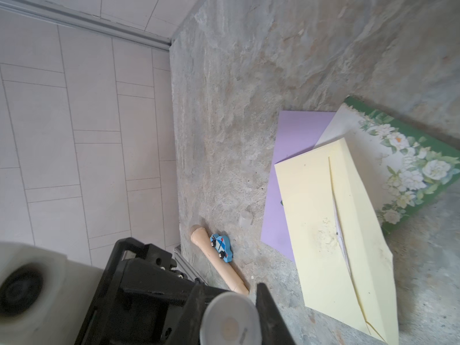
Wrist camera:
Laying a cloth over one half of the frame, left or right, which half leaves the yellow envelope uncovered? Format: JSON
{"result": "left"}
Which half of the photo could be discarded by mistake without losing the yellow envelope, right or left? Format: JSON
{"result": "left"}
